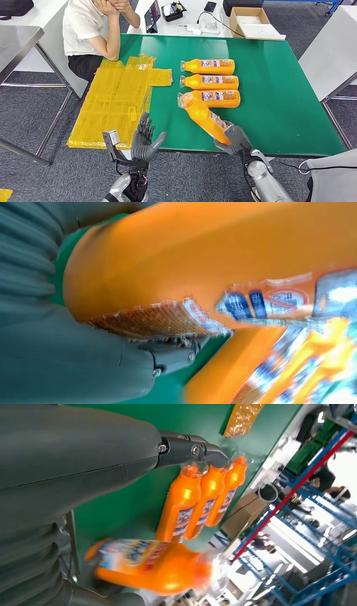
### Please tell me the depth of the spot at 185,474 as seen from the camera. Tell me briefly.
About 15.5 in from the camera.

